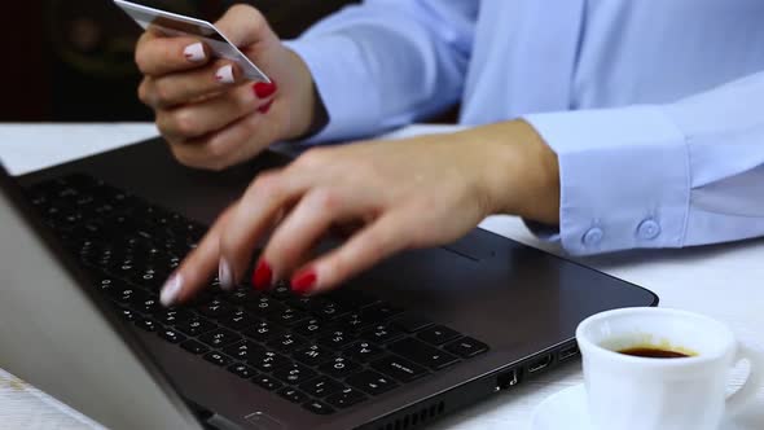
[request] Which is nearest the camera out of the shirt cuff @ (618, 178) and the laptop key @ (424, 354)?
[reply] The laptop key
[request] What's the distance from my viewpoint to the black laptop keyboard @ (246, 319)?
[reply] 103.7 centimetres
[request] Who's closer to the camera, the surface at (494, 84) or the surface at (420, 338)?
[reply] The surface at (420, 338)
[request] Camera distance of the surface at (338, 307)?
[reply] 105.1 centimetres
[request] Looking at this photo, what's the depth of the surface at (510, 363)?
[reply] 98.9 centimetres
